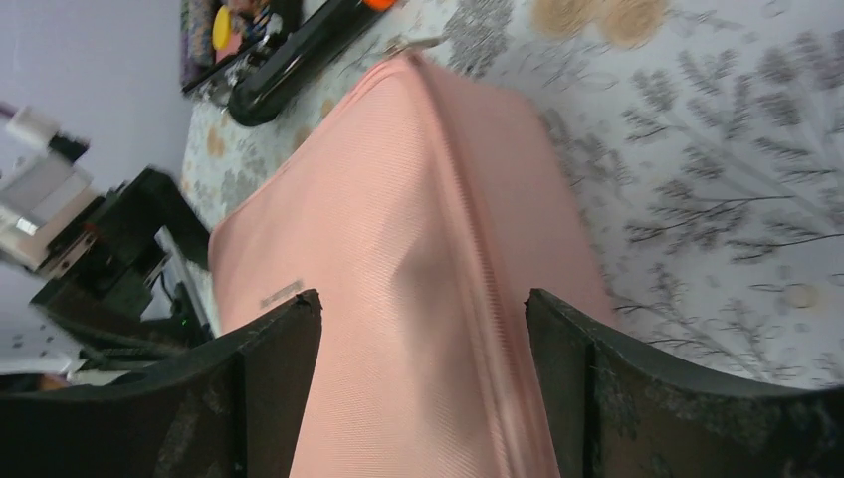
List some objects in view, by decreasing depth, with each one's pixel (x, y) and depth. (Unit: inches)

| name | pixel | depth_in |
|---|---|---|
| yellow plastic object | [222, 27] | 20.7 |
| black cylindrical bottle | [257, 100] | 16.8 |

